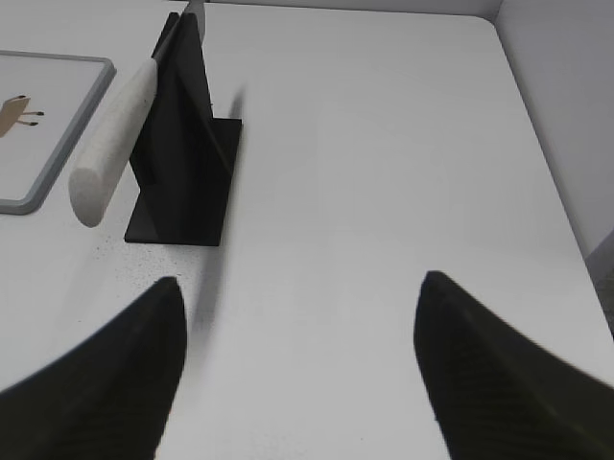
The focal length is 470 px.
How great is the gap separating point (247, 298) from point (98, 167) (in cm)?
16.1

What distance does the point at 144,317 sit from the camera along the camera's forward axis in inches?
3.70

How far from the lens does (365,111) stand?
0.51 m

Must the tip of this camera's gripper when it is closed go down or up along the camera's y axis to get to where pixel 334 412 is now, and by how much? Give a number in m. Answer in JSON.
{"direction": "down", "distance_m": 0.108}

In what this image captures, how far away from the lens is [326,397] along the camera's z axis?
12.62 inches

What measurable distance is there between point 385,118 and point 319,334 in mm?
255

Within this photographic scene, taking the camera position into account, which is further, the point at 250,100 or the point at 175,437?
the point at 250,100

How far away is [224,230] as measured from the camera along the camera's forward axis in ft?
1.33

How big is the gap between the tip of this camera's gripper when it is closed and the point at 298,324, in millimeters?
239

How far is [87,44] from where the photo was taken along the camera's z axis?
56.8cm

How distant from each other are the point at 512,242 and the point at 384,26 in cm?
34.9

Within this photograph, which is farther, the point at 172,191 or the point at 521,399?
the point at 172,191

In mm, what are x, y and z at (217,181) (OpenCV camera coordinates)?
(-84, -28, 432)

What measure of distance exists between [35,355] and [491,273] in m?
0.35

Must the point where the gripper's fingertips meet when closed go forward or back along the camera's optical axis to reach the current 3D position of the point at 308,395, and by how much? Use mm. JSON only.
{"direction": "forward", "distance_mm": 200}

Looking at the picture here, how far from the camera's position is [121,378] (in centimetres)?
8.1

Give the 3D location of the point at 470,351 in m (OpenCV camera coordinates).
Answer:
(0.030, 0.026, 0.089)

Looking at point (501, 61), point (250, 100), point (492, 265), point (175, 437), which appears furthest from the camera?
point (501, 61)

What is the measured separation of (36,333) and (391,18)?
1.778ft

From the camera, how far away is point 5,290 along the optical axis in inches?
14.30

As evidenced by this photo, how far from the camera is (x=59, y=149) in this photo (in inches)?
17.71

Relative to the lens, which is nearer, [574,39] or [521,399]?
[521,399]

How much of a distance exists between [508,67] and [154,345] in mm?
578

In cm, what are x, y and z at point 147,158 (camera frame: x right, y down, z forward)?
(-10.8, -3.6, 31.5)

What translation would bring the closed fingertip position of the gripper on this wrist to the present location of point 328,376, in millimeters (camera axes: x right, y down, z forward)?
(15, 89, 208)

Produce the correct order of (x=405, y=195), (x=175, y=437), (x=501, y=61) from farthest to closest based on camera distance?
(x=501, y=61)
(x=405, y=195)
(x=175, y=437)

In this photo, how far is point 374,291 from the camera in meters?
0.37
